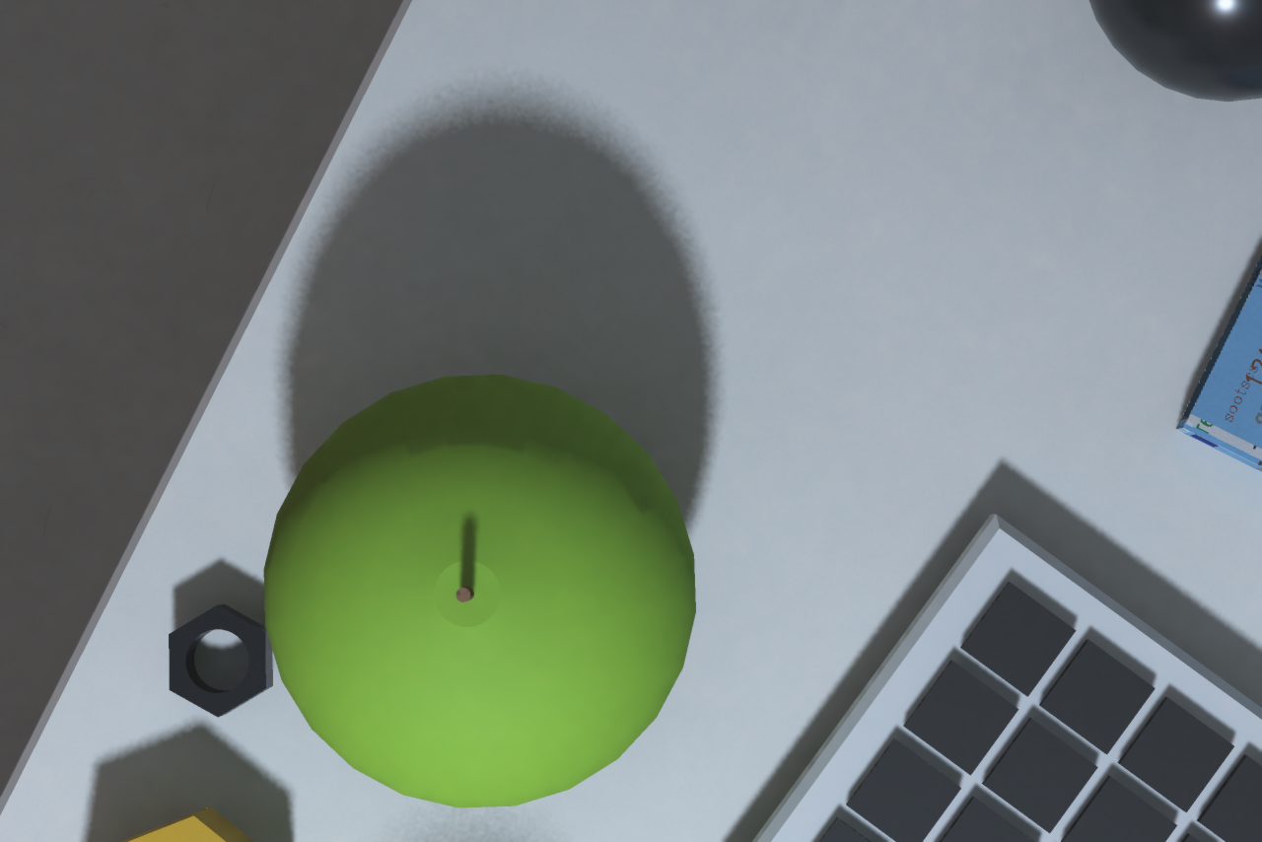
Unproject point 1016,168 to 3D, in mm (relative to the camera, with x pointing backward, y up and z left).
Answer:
(-583, 51, -78)

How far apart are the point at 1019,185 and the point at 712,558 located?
0.098m

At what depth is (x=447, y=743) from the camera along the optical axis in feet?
1.682

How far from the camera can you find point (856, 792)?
0.562 m

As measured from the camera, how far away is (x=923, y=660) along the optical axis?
56.5cm

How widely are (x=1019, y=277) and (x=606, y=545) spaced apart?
11.9 centimetres

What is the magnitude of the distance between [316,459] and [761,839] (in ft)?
0.386

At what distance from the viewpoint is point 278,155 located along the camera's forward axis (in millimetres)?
1354

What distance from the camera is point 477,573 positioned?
1.659 feet

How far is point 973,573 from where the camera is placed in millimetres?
565

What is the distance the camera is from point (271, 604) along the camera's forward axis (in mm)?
528

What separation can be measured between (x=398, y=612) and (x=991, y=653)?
124 mm

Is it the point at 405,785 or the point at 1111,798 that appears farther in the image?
the point at 1111,798

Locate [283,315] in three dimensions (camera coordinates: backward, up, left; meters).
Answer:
(-0.583, 0.021, 0.070)

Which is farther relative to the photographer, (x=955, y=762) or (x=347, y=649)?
(x=955, y=762)

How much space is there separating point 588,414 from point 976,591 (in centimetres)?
9.0

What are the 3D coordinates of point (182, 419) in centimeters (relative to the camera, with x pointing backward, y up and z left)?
(-134.9, 0.1, 21.0)

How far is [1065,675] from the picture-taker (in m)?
0.561

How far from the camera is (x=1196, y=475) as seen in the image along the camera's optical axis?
57.9 cm

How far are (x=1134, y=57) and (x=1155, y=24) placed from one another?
1.3 centimetres

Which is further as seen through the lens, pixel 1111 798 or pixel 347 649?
pixel 1111 798
